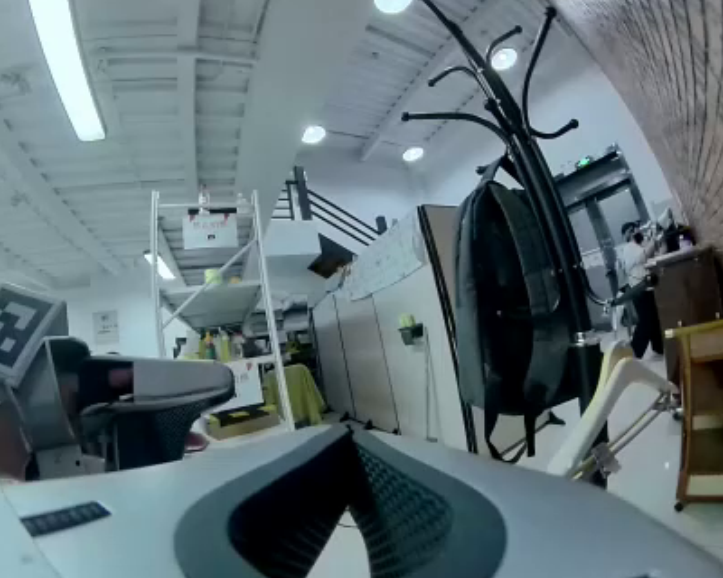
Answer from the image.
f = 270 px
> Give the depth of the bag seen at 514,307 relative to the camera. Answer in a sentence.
The scene depth at the bag seen at 514,307 is 443 mm.
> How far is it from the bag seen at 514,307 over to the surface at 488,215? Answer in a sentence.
The bag seen at 514,307 and the surface at 488,215 are 168 mm apart.
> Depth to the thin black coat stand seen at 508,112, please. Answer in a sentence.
The camera sees the thin black coat stand seen at 508,112 at a depth of 424 mm.
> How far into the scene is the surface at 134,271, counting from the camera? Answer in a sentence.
The range from the camera to the surface at 134,271 is 3703 mm.
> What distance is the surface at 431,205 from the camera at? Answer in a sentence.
The camera sees the surface at 431,205 at a depth of 1798 mm.
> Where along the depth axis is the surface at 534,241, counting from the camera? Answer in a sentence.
In this image, the depth of the surface at 534,241 is roughly 426 mm.
